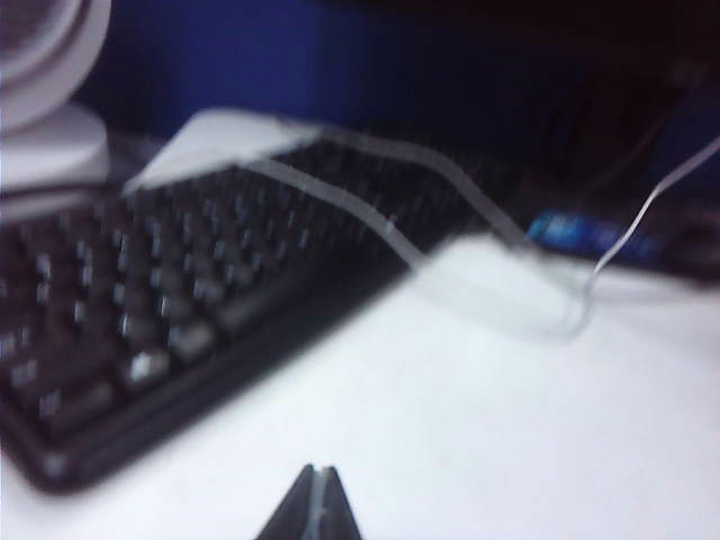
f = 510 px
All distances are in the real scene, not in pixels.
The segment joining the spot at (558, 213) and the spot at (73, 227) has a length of 39.0 centimetres.
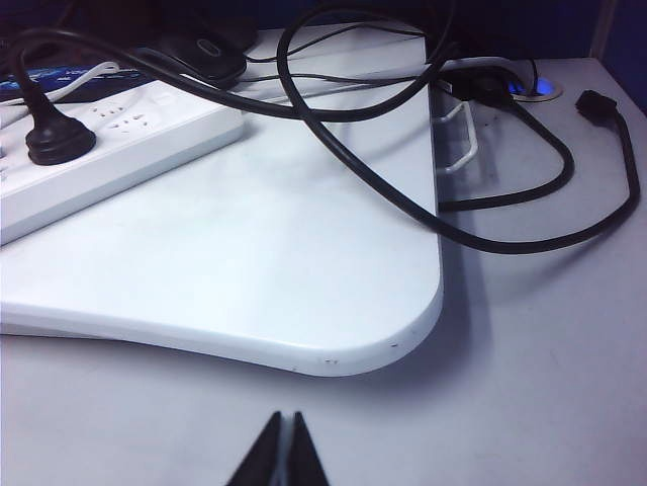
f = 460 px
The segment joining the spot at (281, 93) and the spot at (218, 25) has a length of 20.2 centimetres.
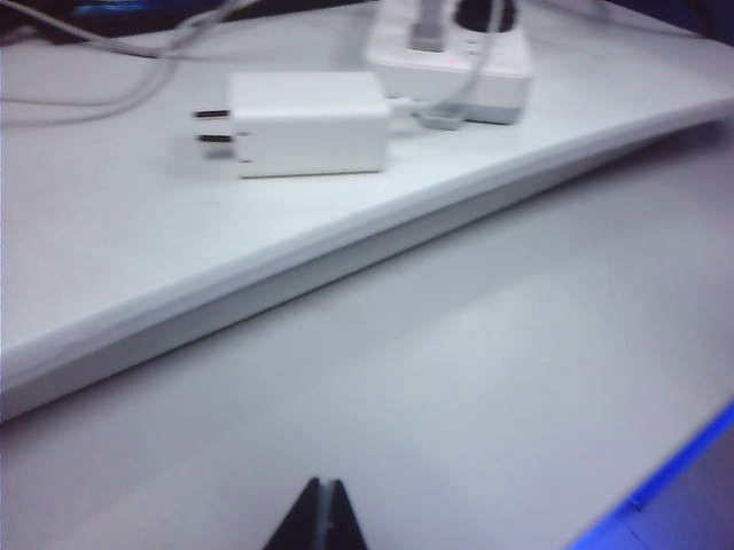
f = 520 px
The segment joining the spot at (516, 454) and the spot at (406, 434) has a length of 4.2 centimetres.
